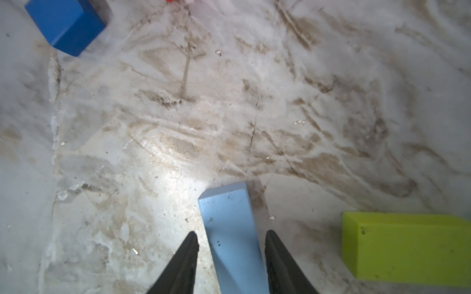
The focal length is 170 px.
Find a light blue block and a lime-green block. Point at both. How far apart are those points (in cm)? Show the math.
Light blue block: pixel (224, 202), depth: about 9.4 cm
Lime-green block: pixel (396, 247), depth: about 8.7 cm
Offset across the image: about 9.3 cm
Depth offset = 9.4 - 8.7 = 0.7 cm
Total distance = sqrt(offset across the image^2 + depth offset^2) = sqrt(9.3^2 + 0.7^2) = 9.3 cm
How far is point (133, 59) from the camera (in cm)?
11.0
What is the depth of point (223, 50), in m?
0.103
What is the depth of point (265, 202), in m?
0.107
